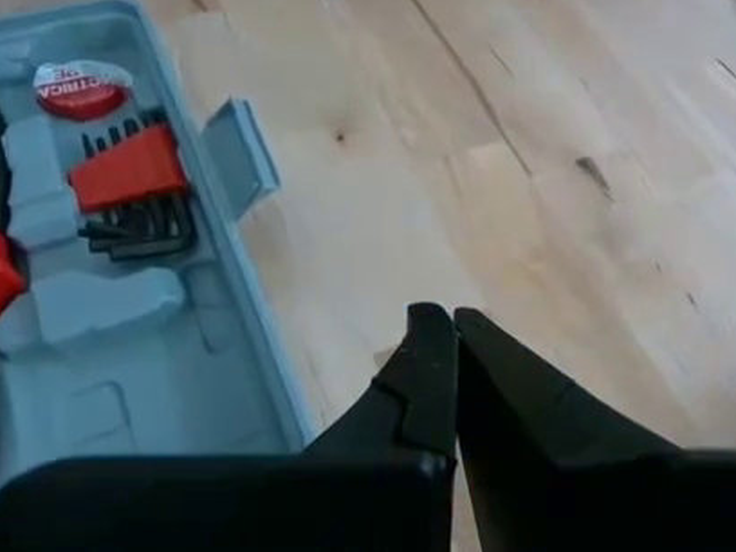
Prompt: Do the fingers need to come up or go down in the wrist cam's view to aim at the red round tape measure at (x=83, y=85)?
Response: up

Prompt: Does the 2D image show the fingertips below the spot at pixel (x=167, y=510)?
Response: no

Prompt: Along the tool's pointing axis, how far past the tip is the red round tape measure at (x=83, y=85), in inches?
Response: 5.1

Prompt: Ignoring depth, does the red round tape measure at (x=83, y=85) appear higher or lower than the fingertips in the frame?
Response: higher

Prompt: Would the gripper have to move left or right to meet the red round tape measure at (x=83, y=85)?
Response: left

